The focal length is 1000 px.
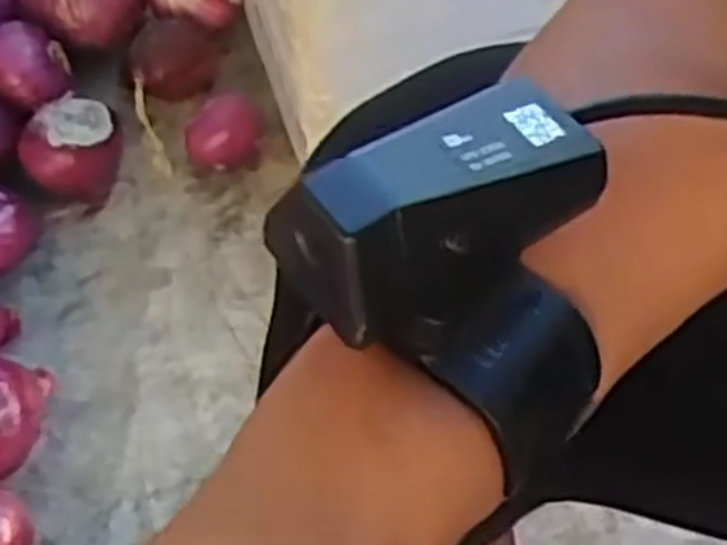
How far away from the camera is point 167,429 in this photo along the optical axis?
30.59 inches

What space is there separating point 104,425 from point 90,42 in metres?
0.36

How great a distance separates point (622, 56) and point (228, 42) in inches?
29.28

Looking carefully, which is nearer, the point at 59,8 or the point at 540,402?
the point at 540,402

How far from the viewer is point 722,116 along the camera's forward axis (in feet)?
0.80

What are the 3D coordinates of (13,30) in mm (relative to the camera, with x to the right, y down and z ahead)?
(-308, -213, 867)

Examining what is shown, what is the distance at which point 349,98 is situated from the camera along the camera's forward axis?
2.444ft

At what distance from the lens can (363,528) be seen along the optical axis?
0.20m

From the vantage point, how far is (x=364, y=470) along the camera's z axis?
203 mm

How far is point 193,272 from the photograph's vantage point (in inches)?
33.36

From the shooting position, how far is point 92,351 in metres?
0.81

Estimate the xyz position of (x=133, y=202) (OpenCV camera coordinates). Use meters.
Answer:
(-0.206, -0.063, 0.892)

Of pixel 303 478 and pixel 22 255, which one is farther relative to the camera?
pixel 22 255

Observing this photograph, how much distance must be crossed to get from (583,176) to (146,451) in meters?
0.61

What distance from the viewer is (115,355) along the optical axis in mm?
809

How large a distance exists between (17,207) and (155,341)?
0.512 feet

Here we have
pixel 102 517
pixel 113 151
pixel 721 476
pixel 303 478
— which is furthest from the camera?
pixel 113 151

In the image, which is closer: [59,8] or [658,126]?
[658,126]

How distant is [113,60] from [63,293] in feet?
0.76

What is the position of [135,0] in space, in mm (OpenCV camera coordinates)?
(-213, -254, 923)

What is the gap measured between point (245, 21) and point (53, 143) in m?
0.24

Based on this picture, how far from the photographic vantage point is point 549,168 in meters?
0.21

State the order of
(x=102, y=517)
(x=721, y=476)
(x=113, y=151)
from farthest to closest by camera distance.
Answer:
(x=113, y=151), (x=102, y=517), (x=721, y=476)
